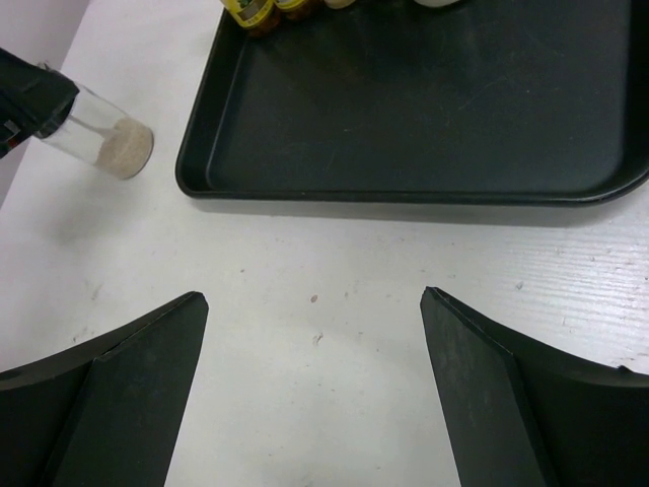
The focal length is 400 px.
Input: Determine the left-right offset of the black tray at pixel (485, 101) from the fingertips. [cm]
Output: Right: 11.0 cm
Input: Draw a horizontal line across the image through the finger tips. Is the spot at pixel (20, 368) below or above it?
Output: Below
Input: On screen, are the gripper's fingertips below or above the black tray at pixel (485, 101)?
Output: Below
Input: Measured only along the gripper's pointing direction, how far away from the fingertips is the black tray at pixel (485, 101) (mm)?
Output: Around 158 mm
